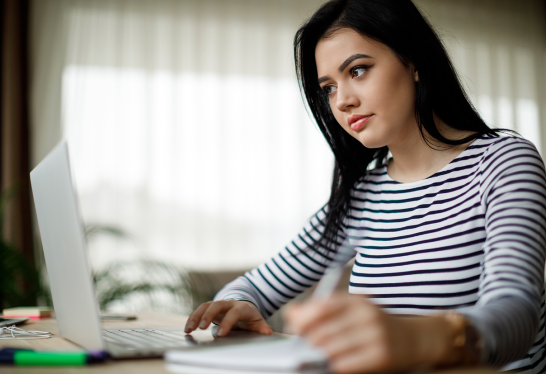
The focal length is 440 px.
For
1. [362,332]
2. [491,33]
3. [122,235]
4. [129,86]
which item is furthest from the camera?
[491,33]

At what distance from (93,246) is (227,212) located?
84 cm

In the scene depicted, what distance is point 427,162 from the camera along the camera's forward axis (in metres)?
1.00

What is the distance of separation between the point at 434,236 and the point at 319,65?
1.51 ft

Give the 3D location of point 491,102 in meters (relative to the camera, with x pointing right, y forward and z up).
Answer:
(1.78, 3.57, 0.69)

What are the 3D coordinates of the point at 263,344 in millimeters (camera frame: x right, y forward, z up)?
(-12, 525, -189)

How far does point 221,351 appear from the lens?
0.48 meters

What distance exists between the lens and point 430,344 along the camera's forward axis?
416mm

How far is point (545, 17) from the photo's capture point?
3.76 meters

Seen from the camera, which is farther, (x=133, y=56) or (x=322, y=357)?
(x=133, y=56)

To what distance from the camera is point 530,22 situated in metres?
3.73

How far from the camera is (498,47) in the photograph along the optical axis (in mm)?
3637

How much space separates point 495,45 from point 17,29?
3487 millimetres

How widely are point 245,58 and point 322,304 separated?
282cm

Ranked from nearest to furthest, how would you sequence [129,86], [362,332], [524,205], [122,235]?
[362,332] < [524,205] < [122,235] < [129,86]

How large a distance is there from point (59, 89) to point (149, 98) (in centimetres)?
51

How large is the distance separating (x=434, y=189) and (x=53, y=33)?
8.21ft

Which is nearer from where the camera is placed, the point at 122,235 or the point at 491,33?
the point at 122,235

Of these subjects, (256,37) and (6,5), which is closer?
(6,5)

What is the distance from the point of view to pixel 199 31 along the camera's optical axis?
2.90 metres

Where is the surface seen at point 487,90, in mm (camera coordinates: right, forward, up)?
(1752, 3580, 790)

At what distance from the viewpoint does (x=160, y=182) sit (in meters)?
2.74

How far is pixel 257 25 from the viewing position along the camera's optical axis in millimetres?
3062
